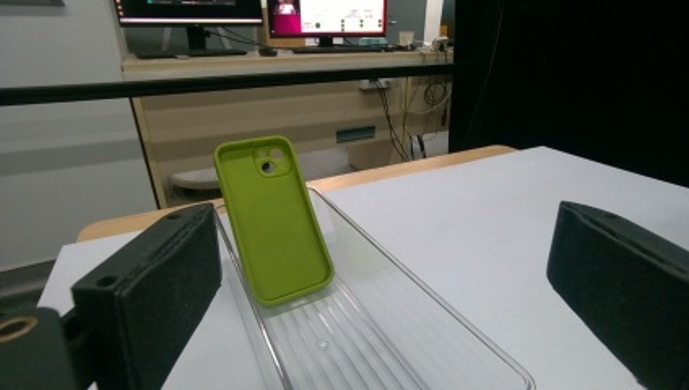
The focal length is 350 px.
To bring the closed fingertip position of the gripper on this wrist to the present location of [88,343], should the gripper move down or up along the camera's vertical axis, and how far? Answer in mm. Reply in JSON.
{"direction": "down", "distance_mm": 16}

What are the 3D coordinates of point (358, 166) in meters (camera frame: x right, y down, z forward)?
(0.083, -0.182, 2.302)

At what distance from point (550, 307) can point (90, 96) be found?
1.113 m

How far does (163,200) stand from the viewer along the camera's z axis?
1.418m

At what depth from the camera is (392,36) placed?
268.5 cm

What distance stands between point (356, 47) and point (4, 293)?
174.7cm

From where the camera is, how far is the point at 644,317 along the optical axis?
0.066 meters

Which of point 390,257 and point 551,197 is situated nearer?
point 390,257

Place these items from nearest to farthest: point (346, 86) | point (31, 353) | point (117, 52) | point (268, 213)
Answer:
point (31, 353) → point (268, 213) → point (117, 52) → point (346, 86)

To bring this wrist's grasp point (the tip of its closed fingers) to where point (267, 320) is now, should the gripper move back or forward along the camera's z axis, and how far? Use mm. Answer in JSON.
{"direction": "forward", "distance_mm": 172}

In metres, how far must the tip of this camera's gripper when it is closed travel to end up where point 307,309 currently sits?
0.208

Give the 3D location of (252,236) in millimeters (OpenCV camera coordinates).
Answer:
(-82, 37, 311)

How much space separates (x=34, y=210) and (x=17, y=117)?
0.322m

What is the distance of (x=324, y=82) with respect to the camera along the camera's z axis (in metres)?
1.199

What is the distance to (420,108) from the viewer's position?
180.7 centimetres

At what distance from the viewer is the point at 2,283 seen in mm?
1251

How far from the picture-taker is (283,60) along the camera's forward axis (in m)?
1.402

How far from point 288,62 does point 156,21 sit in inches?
24.86

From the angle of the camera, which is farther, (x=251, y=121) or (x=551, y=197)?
(x=251, y=121)

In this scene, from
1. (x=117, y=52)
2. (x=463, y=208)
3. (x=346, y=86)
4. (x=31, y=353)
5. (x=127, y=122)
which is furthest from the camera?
(x=346, y=86)

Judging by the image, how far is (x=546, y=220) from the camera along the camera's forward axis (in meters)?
0.439

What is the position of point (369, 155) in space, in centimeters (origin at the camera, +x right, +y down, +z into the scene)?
(14.6, -23.7, 213.3)

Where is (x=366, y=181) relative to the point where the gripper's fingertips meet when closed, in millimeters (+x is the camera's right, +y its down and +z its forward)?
(26, -30, 494)

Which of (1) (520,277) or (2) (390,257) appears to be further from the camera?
(1) (520,277)

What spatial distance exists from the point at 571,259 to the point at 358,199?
41.3 cm

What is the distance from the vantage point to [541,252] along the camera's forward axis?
0.373 metres

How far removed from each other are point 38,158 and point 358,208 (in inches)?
49.55
